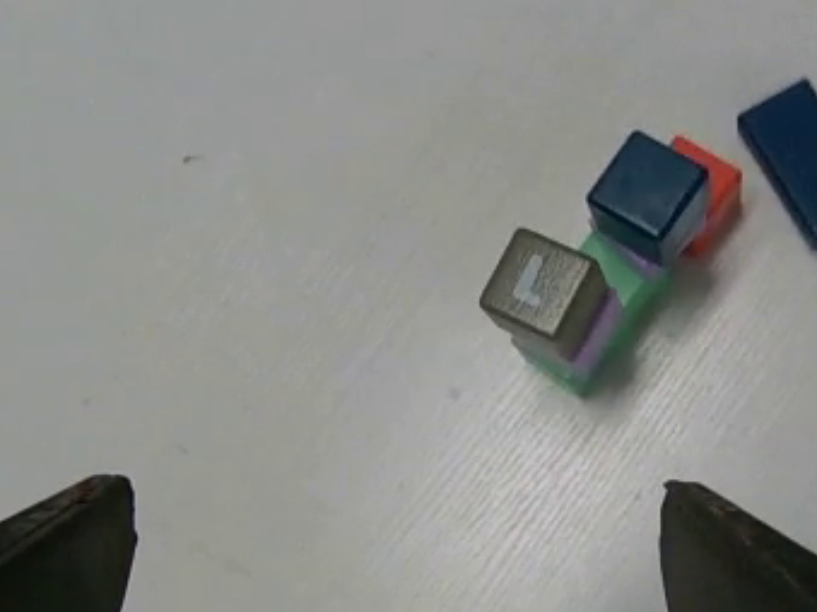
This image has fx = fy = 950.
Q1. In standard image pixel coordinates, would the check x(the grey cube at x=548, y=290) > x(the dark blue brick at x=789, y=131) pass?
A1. No

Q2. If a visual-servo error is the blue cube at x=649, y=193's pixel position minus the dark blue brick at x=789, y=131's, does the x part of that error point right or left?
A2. Left

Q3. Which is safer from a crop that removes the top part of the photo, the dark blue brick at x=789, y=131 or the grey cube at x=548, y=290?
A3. The grey cube

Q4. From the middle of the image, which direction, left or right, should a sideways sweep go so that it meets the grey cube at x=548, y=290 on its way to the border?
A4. Right

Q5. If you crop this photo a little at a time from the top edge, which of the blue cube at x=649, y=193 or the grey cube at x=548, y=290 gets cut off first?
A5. The blue cube

